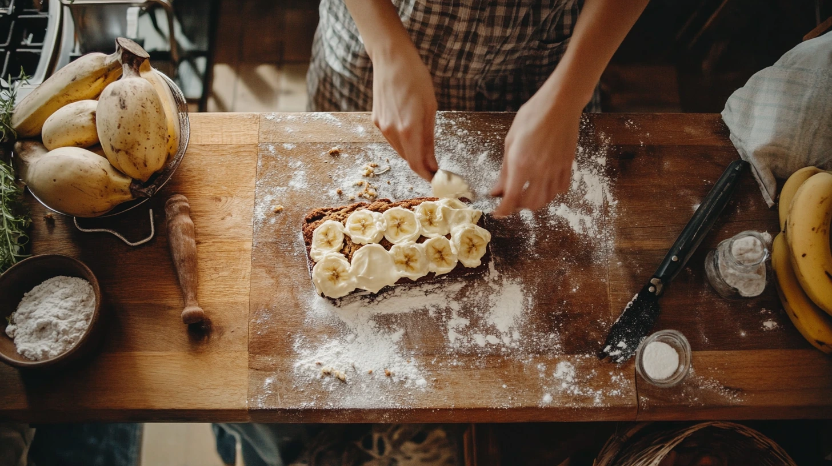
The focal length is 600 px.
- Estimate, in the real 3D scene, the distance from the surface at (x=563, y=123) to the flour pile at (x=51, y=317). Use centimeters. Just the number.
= 55.9
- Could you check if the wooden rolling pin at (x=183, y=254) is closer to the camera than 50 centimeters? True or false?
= False.
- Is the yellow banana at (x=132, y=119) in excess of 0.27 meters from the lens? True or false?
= True.
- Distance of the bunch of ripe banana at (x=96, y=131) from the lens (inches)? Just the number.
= 25.0
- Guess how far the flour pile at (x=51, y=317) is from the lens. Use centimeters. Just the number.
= 61.9
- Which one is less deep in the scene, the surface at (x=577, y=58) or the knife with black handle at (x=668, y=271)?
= surface at (x=577, y=58)
